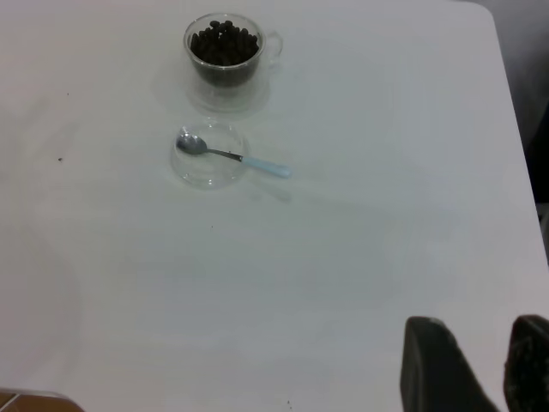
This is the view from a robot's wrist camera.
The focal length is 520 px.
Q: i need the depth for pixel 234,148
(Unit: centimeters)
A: 58.1 cm
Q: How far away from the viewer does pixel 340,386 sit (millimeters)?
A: 448 mm
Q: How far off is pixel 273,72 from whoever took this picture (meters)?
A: 0.644 m
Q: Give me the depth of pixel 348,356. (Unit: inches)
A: 18.2 in
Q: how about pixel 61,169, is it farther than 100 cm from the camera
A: no
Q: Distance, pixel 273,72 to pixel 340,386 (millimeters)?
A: 380 mm
